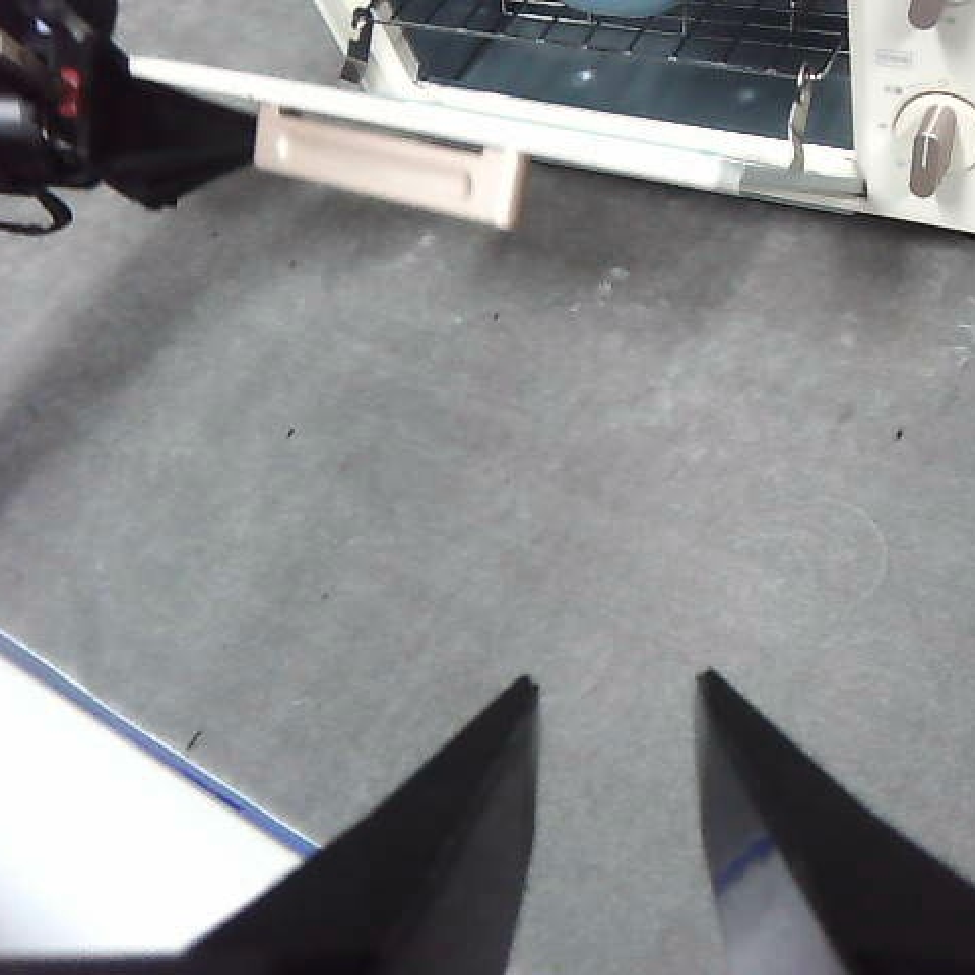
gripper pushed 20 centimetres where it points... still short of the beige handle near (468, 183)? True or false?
True.
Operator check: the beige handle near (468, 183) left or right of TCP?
Left.
